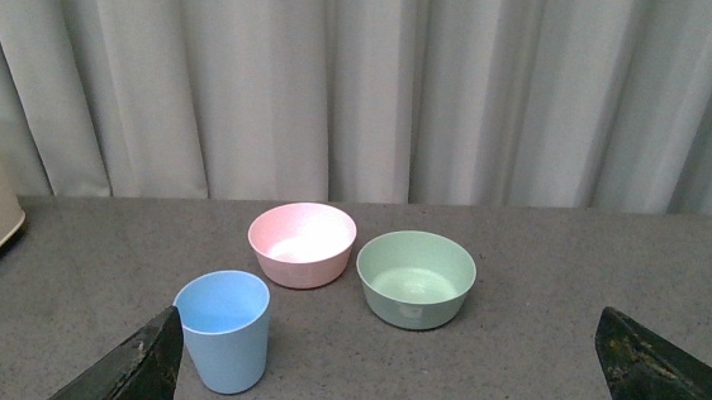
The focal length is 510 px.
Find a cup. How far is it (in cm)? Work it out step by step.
Location: (223, 308)
Endpoints: (221, 271), (221, 393)
Size in the image = 393 - 271 = 122 px
Real size ≈ 10.1 cm
Distance = focal length · real size / size in the image = 510 · 10.1 / 122 = 42.2 cm
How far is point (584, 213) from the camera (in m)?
0.68
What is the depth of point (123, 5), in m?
0.56
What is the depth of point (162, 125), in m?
0.65
